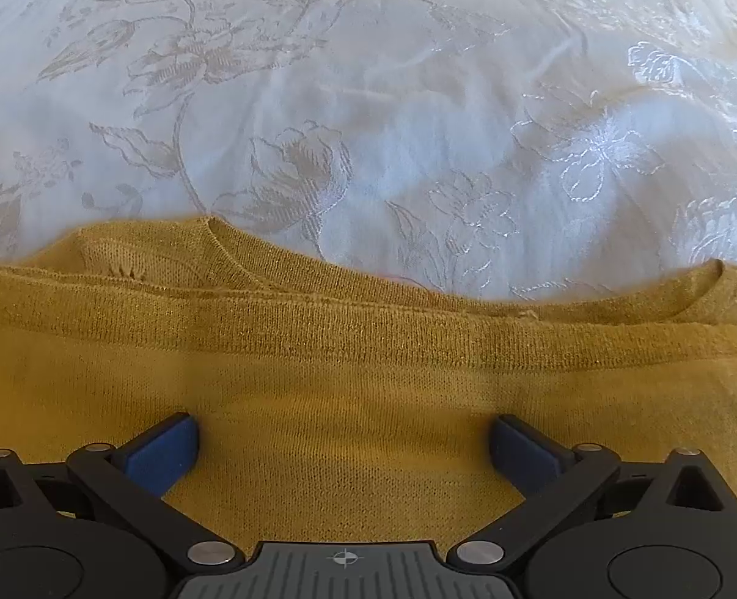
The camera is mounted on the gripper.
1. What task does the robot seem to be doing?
It seems to be folding or handling a piece of clothing laid out on a patterned cloth.
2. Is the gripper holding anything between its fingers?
No, its fingers are wide open over the mustard-yellow knit fabric, with nothing clamped between them.
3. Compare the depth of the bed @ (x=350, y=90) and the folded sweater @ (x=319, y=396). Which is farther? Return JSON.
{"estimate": "bed"}
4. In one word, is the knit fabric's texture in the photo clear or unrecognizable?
Clear
